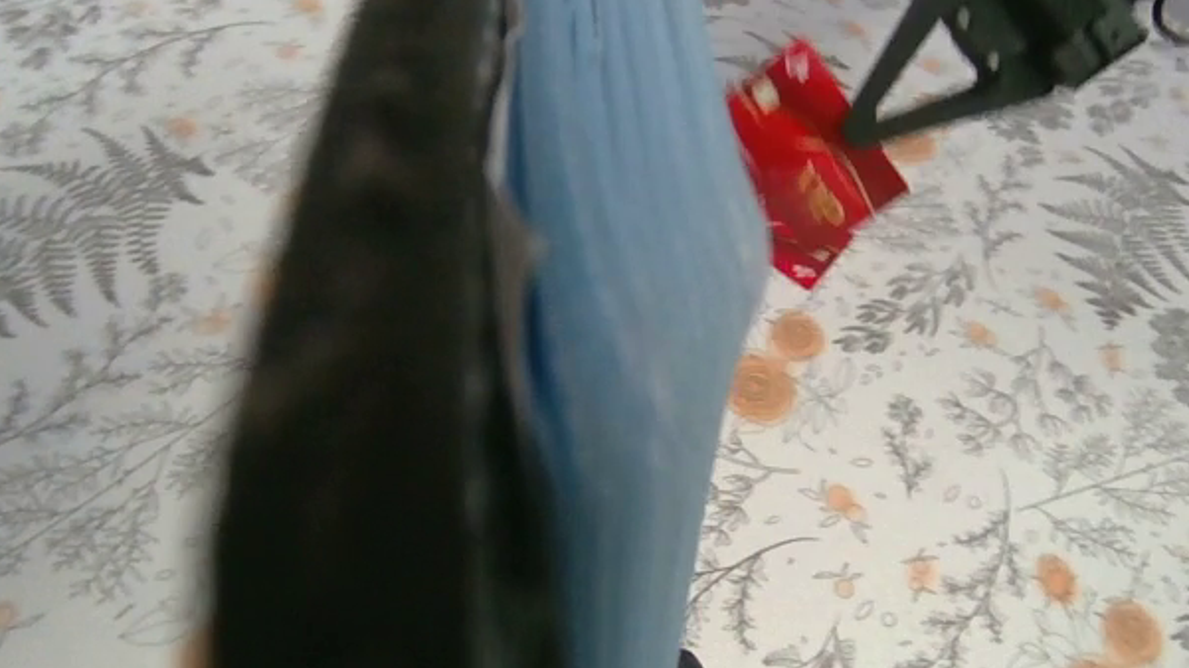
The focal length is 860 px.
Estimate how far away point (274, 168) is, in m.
0.437
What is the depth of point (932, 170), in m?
0.512
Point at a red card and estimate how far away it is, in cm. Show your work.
Location: (829, 180)
Edges: (746, 82), (849, 238)
Size in the image = √((849 - 746)² + (238 - 82)²) = 187 px
True size ≈ 8.7 cm
Depth = focal length × true size / size in the image = 860 × 8.7 / 187 = 40.0 cm
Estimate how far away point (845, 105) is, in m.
0.380
